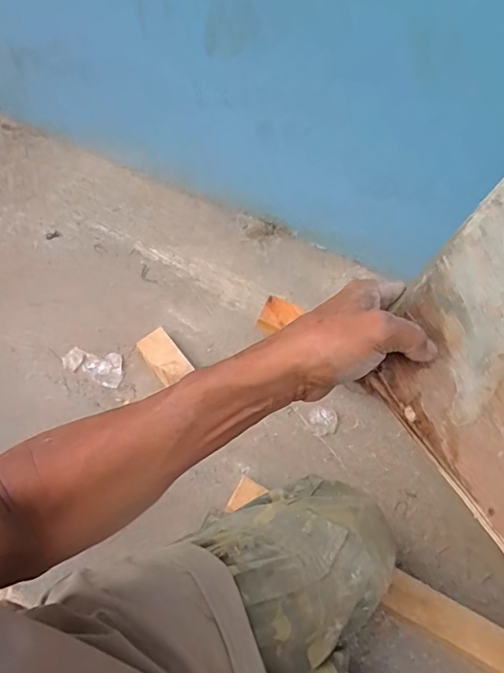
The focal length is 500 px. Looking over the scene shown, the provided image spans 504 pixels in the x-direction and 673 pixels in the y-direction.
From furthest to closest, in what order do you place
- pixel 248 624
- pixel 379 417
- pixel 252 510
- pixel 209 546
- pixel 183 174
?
pixel 183 174 → pixel 379 417 → pixel 252 510 → pixel 209 546 → pixel 248 624

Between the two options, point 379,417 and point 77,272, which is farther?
point 77,272

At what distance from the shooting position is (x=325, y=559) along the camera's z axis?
0.553 m

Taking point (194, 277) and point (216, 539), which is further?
point (194, 277)

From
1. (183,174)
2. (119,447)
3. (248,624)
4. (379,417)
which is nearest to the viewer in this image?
(119,447)

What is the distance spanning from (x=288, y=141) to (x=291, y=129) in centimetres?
2.7

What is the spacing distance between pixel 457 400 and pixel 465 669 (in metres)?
0.547

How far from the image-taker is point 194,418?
1.076 ft

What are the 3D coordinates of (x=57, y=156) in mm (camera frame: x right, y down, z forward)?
(-436, -404, 1126)

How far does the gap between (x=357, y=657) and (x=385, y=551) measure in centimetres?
19.3

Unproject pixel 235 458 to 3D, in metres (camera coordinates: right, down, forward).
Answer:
(-0.027, 0.202, 0.836)

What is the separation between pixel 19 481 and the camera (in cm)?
32.2

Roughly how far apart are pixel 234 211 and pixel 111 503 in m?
0.821

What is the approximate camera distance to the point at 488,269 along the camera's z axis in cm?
40.8

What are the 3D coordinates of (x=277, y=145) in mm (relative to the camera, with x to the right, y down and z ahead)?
(48, -360, 949)

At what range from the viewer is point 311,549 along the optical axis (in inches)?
21.79

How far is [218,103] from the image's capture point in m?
0.911

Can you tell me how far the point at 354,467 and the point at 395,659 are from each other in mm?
273

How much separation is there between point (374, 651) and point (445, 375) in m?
0.532

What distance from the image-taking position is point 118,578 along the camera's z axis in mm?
459

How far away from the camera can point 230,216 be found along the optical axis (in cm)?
106.1

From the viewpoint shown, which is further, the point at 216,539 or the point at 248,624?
the point at 216,539

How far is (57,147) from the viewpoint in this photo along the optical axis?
113.5 centimetres
